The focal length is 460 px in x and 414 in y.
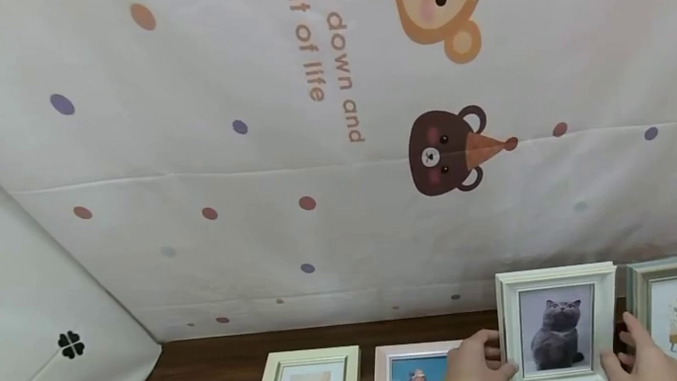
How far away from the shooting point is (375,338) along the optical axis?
0.712 m

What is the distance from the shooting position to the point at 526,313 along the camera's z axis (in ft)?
1.807

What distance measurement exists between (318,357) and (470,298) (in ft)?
0.858

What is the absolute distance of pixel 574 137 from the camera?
0.509 meters

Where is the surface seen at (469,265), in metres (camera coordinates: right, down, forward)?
(0.192, 0.121, 0.645)

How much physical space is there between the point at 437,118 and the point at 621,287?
1.098 ft

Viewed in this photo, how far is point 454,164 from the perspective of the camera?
20.48 inches

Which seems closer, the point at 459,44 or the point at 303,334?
the point at 459,44

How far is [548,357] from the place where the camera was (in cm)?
55.9

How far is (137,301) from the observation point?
2.358ft

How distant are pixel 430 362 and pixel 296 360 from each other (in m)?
0.208

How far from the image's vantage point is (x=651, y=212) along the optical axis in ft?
1.874

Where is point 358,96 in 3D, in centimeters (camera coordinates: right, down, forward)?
(2.2, -10.2, 47.2)

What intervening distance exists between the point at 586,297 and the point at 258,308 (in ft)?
1.590

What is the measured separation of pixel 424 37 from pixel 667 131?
12.84 inches

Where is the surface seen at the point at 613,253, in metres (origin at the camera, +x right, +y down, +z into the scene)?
(0.411, 0.102, 0.625)

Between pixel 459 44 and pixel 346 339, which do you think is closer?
pixel 459 44

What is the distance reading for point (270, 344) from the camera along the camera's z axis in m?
0.751

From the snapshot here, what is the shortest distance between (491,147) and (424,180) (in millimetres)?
86

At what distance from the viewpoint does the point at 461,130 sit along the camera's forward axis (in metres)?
0.493
